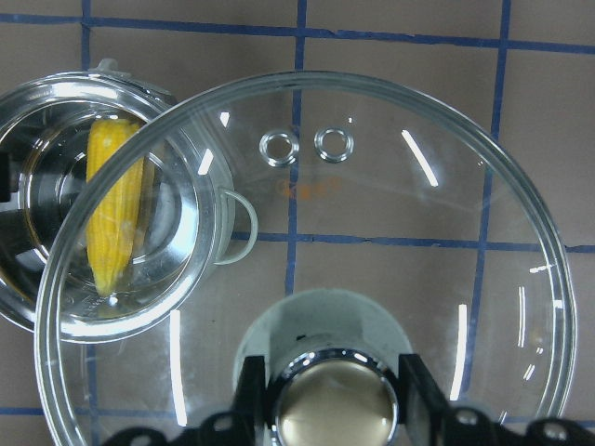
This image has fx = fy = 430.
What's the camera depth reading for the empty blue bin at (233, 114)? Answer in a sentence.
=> No empty blue bin in view, so I can't say.
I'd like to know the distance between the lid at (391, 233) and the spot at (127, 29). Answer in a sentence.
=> The 3D distance between the lid at (391, 233) and the spot at (127, 29) comes to 38.7 centimeters.
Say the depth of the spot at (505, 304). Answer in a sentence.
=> Measured from the camera, the spot at (505, 304) is 54.2 centimeters away.
